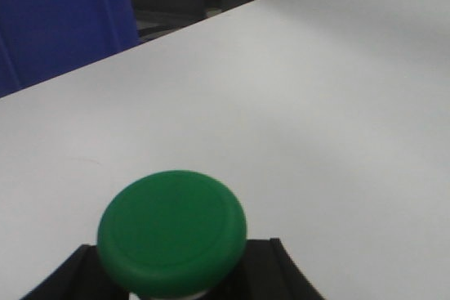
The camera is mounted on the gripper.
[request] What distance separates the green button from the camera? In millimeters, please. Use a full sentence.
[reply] The scene depth at the green button is 92mm.
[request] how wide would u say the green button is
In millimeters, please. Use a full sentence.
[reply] The green button is approximately 34mm in width.
